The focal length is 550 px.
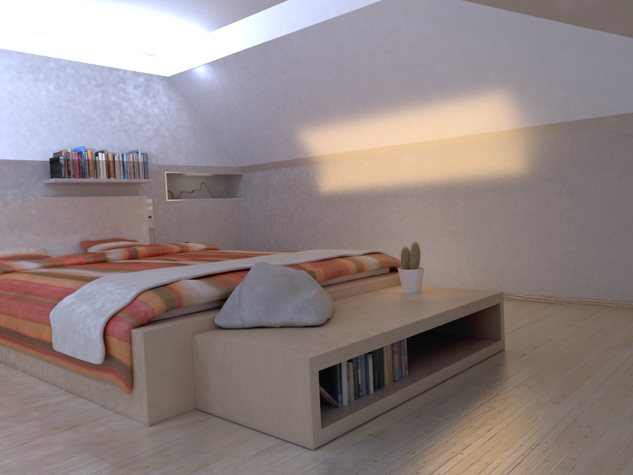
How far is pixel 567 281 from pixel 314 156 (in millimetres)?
2611

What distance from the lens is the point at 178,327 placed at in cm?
215

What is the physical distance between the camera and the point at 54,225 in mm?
4650

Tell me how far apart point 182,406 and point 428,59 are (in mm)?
3001

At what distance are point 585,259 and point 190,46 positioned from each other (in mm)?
3835

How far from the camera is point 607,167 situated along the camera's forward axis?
3.76m

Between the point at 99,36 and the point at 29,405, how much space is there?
353cm

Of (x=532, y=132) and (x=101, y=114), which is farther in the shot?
(x=101, y=114)

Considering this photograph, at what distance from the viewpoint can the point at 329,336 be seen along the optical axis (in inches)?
80.4

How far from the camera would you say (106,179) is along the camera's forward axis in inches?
192

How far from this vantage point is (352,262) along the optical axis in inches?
124

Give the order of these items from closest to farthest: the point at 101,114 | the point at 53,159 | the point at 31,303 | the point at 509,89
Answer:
1. the point at 31,303
2. the point at 509,89
3. the point at 53,159
4. the point at 101,114

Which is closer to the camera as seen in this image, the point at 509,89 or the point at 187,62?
the point at 509,89

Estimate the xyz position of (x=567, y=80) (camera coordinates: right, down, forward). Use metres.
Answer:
(1.66, -1.03, 3.62)

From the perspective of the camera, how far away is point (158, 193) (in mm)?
5509

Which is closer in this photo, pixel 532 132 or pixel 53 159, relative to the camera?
pixel 532 132

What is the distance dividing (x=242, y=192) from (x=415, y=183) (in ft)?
7.65

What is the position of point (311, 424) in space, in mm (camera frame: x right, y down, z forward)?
(-15, 606, 1776)

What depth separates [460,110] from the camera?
13.8 ft

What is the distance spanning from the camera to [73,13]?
423 cm

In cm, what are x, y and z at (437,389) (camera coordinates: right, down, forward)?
(51, 64, 230)

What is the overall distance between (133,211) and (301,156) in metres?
1.73

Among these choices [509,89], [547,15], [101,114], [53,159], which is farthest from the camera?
[101,114]
